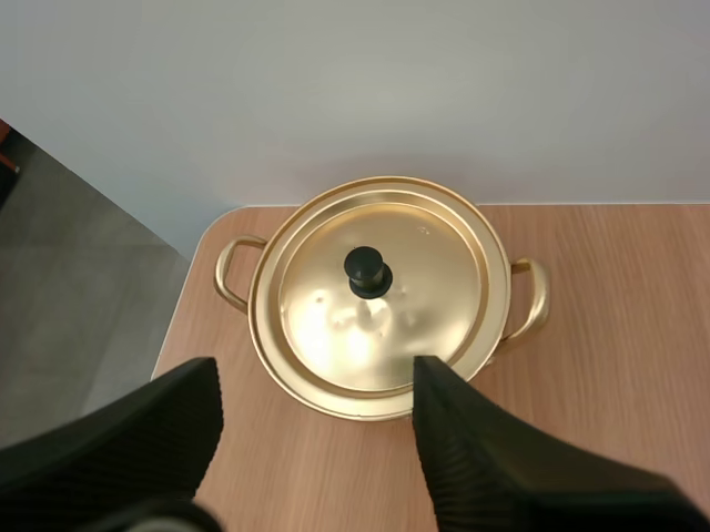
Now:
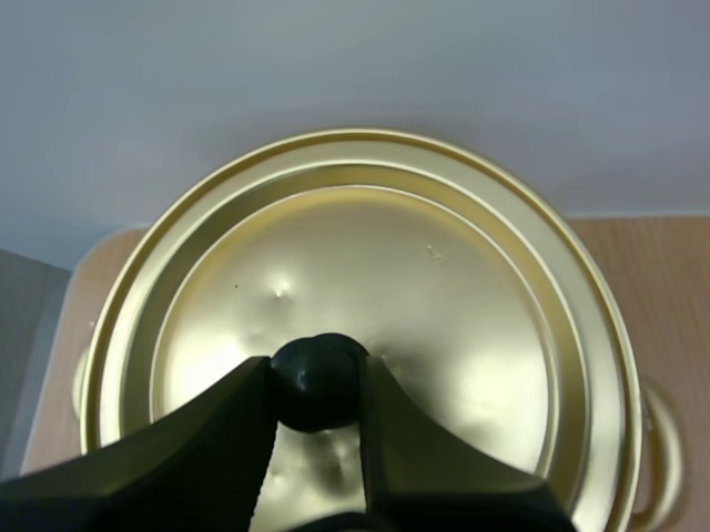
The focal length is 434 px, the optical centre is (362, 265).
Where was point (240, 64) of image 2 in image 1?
[353, 100]
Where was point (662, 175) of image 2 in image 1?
[595, 184]
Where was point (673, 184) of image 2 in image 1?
[606, 192]
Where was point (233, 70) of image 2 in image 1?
[349, 103]
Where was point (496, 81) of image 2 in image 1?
[478, 113]
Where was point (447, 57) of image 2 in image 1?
[453, 99]
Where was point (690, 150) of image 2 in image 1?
[602, 163]
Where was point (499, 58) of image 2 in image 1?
[478, 100]
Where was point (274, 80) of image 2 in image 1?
[368, 109]
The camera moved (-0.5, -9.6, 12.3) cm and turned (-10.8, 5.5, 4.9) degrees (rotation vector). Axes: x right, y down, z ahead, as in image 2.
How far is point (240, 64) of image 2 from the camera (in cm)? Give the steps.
Match in image 1: (353, 100)
Lens distortion: small
Corrected for the turn = (353, 100) rotated by (10.8, -5.5, -4.9) degrees = (289, -1)
Disparity in y = -1 - 64 = -65 px
Pixels from centre = -1 - 265 = -266 px
Depth = (focal length × move down - pixels from centre × move ahead) / disparity = (434 × (-9.6) - (-266) × 12.3) / (-65) = (-4166.4 - (-3271.8)) / (-65) = -894.6 / (-65) = 13.8 cm
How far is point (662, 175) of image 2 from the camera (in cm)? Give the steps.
Match in image 1: (595, 184)
Lens distortion: small
Corrected for the turn = (595, 184) rotated by (10.8, -5.5, -4.9) degrees = (544, 83)
Disparity in x = 544 - 662 = -118 px
Pixels from centre = 544 - 362 = 182 px
Depth = (focal length × move right - pixels from centre × move ahead) / disparity = (434 × (-0.5) - 182 × 12.3) / (-118) = (-217 - 2238.6) / (-118) = -2455.6 / (-118) = 20.8 cm
